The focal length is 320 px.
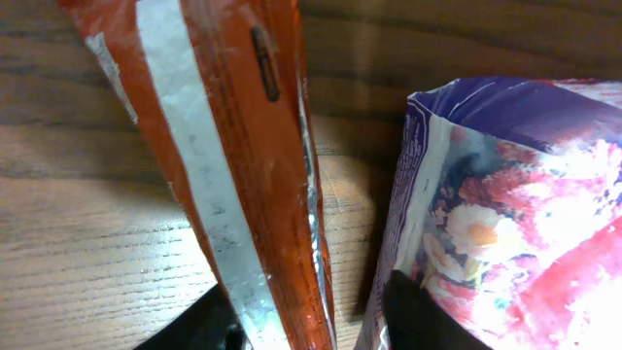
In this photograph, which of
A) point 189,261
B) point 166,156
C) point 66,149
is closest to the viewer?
point 166,156

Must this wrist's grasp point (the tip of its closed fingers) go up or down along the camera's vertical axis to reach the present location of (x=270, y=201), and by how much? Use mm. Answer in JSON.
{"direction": "up", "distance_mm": 29}

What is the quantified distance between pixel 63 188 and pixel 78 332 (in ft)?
0.181

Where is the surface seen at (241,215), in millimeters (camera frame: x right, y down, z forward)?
(-14, 8, 63)

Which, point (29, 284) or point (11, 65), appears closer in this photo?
point (11, 65)

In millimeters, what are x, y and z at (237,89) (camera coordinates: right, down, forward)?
(-13, -15, 54)

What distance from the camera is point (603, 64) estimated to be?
0.379ft

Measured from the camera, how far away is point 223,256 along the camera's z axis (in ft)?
0.216

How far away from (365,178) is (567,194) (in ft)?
0.188

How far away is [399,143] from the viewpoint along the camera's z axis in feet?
0.348

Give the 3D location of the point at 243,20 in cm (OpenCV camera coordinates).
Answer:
(-1.2, -2.5, 5.2)

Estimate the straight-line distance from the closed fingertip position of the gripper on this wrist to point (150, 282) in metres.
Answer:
0.054

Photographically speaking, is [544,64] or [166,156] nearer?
[166,156]

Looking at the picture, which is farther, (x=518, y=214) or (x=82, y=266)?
(x=82, y=266)

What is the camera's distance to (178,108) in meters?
0.054

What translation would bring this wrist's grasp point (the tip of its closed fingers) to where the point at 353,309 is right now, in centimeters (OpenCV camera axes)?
(1.8, 2.5, 4.3)

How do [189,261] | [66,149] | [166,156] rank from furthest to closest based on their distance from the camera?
[189,261], [66,149], [166,156]

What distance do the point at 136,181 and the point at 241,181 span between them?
0.045 meters

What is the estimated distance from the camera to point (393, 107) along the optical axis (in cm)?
9.9

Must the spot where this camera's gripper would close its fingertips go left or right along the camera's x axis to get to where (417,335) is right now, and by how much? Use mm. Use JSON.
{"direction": "right", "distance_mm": 22}

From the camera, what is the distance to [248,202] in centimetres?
6.2

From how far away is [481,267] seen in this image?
0.068 m

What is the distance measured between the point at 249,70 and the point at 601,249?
88 mm

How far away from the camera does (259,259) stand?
0.067 m

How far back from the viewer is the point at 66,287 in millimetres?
96

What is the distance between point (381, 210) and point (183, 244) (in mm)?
69
